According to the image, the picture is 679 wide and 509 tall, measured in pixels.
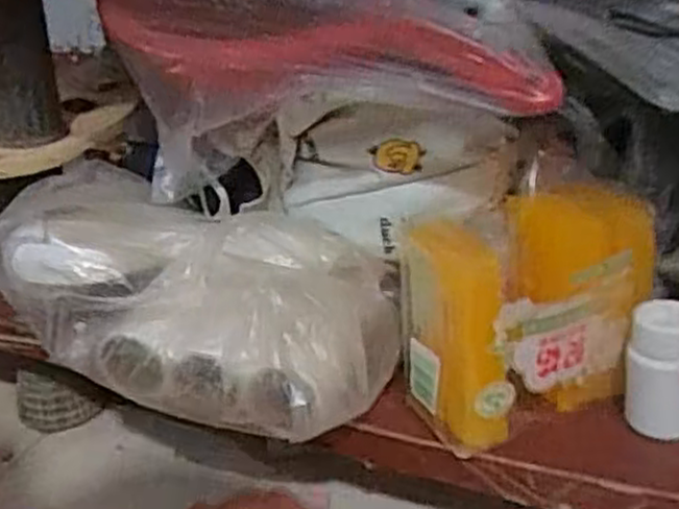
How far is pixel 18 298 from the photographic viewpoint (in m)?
0.464

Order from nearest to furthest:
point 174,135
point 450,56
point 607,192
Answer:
point 450,56 → point 607,192 → point 174,135

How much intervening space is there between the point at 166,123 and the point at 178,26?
5.7 cm

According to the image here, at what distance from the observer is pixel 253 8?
17.65 inches

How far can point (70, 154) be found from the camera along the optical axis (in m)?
0.548

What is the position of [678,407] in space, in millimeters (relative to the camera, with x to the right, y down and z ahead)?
(178, 80, 421)

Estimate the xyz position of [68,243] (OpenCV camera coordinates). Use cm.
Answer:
(-15.4, -0.6, 45.7)

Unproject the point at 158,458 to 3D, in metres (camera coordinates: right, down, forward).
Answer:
(-0.137, 0.154, 0.607)

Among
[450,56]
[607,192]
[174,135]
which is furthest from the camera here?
[174,135]

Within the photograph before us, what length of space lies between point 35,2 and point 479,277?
13.48 inches

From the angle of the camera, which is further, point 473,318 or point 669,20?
point 669,20

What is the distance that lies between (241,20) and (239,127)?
6.1cm

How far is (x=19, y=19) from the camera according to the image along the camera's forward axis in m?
0.532

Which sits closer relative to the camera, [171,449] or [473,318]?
[473,318]

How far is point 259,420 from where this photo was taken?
432 millimetres

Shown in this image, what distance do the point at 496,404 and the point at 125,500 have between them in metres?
0.314

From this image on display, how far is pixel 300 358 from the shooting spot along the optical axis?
413 mm

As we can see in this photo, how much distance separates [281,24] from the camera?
458 millimetres

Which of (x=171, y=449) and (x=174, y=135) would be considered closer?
(x=174, y=135)

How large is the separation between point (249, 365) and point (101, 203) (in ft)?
0.515

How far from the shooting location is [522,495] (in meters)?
0.425

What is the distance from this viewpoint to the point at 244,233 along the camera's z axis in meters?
0.442

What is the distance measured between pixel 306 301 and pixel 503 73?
0.151 meters
